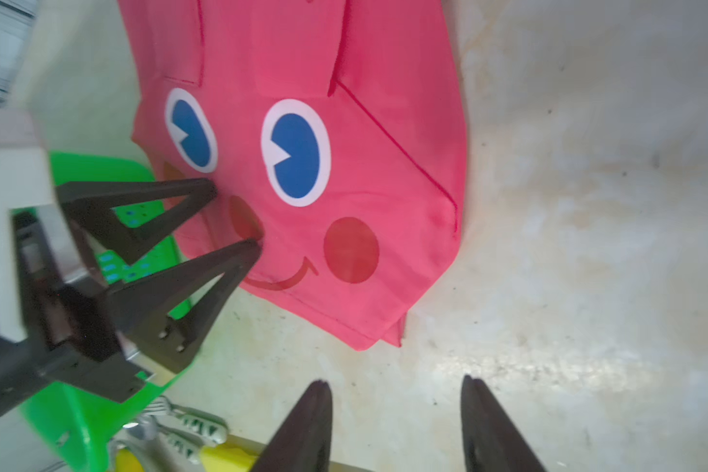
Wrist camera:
By how much, and which way, is the bright green basket at <95, 422> off to the side of the gripper (cm)? -> My estimate is 20.9 cm left.
Is the bright green basket at <95, 422> still farther away than 20 cm along the line the tool tip is pointing? Reply YES or NO. -> NO
How much higher or lower than the tool line is the bright green basket at <95, 422>, as seen by the wrist camera (cm)? -> Estimate: 14.0 cm down.
